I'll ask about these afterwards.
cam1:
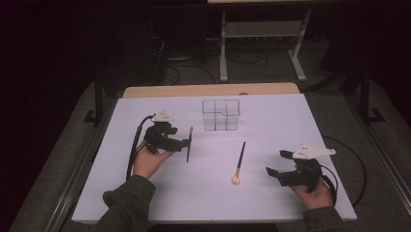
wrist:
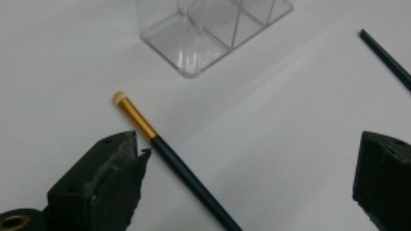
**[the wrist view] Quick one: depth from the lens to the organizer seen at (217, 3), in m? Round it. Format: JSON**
{"answer_m": 0.19}

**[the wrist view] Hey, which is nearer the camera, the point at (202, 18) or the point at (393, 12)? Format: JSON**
{"answer": "point at (202, 18)"}

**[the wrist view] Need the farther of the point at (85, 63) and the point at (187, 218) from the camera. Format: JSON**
{"answer": "point at (85, 63)"}

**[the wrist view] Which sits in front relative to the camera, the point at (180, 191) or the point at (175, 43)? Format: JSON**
{"answer": "point at (180, 191)"}

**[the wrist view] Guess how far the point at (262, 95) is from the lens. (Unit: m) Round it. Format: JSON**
{"answer_m": 0.23}

